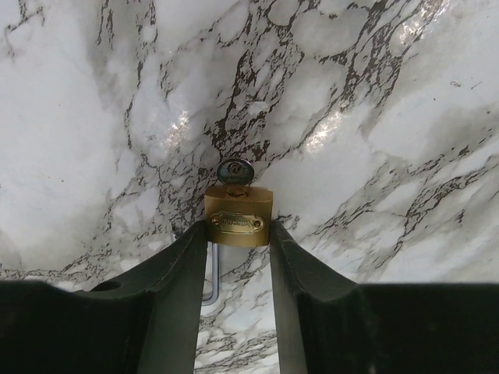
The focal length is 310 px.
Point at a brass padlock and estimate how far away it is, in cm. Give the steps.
Location: (238, 208)
Opposite edges: (238, 159), (238, 245)
Apparent size = 245 - 159 = 86 px
True size ~ 3.9 cm
Depth = focal length * true size / apparent size = 310 * 3.9 / 86 = 14.1 cm
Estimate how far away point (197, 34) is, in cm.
10.7
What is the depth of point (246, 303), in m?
0.18
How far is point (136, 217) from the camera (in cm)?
15.0
